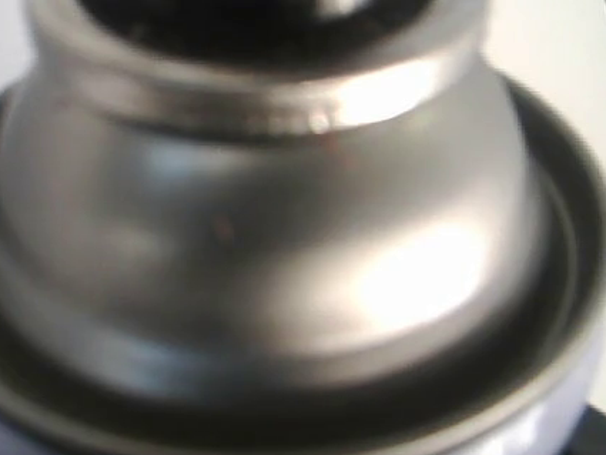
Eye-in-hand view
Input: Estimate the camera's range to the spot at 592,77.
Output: 43.2cm
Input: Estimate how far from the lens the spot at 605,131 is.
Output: 44.2cm
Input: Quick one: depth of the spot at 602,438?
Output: 8.0cm
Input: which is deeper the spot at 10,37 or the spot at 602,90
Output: the spot at 602,90
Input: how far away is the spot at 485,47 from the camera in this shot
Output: 33.1cm
